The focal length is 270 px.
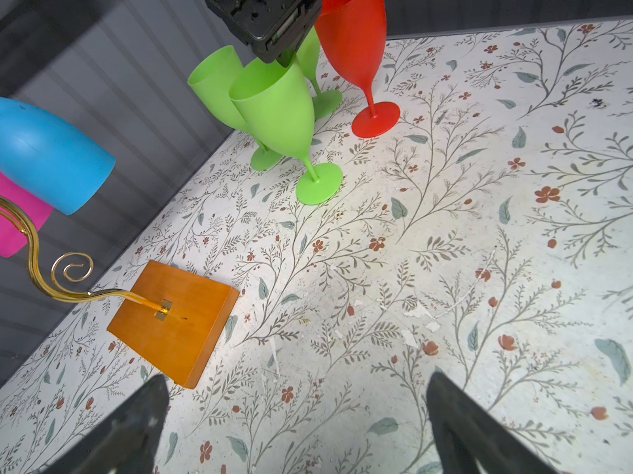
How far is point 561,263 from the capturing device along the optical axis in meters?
0.242

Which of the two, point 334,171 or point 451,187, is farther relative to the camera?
point 334,171

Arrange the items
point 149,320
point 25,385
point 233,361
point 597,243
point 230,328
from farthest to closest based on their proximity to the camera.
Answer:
point 25,385
point 149,320
point 230,328
point 233,361
point 597,243

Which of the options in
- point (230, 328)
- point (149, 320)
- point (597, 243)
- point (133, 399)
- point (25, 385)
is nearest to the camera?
point (133, 399)

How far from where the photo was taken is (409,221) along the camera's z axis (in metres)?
0.316

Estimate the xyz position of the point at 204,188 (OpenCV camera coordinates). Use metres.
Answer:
(-0.233, -0.095, 0.534)

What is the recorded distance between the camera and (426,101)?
40.5cm

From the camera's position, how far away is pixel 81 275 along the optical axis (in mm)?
537

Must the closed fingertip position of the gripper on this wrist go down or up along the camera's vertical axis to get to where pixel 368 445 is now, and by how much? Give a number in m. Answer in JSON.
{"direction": "down", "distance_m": 0.112}

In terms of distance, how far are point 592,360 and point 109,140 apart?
70.9 centimetres

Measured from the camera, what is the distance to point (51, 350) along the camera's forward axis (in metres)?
0.460

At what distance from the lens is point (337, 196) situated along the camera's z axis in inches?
14.96

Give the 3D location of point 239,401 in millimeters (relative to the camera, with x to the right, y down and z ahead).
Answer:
(-84, 167, 283)

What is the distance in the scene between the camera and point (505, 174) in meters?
0.301

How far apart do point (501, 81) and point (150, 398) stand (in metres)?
0.475

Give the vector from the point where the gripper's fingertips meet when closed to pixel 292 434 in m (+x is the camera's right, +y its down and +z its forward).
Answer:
(-0.016, 0.124, 0.154)

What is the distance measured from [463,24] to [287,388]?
0.651 m

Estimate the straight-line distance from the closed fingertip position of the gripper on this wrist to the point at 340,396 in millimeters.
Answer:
181

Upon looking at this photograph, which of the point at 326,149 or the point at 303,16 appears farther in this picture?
the point at 326,149

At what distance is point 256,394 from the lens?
28.0 cm

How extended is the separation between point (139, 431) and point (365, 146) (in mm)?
400

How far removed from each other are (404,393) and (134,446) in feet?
0.709

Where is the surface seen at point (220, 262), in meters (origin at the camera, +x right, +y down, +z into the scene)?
(-0.150, 0.037, 0.404)

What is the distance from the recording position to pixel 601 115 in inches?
11.58

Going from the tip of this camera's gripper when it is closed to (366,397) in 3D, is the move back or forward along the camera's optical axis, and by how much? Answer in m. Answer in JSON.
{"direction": "forward", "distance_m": 0.148}

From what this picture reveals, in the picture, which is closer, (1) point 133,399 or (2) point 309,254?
(1) point 133,399

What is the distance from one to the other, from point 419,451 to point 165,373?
0.285 metres
